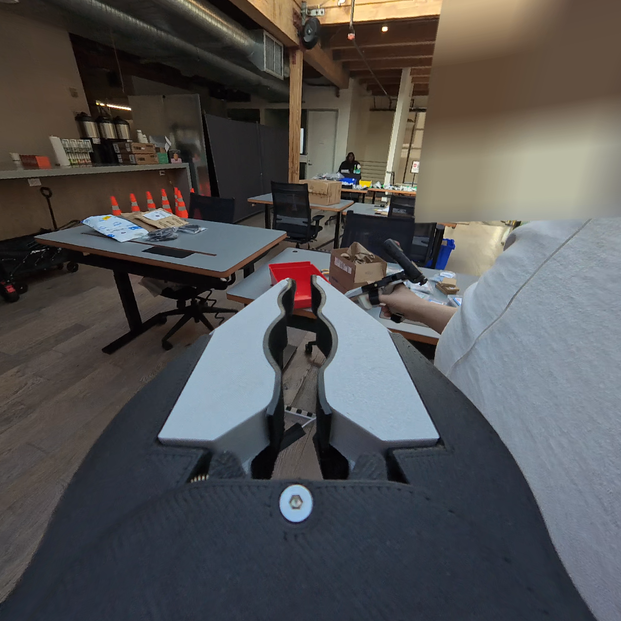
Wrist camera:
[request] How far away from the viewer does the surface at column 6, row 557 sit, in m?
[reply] 1.034
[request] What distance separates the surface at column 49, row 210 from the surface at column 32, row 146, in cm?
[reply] 250.1
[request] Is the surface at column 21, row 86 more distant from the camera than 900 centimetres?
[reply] no
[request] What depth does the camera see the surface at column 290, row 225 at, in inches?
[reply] 131.7
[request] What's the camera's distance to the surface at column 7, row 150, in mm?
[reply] 4188
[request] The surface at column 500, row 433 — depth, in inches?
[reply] 9.2
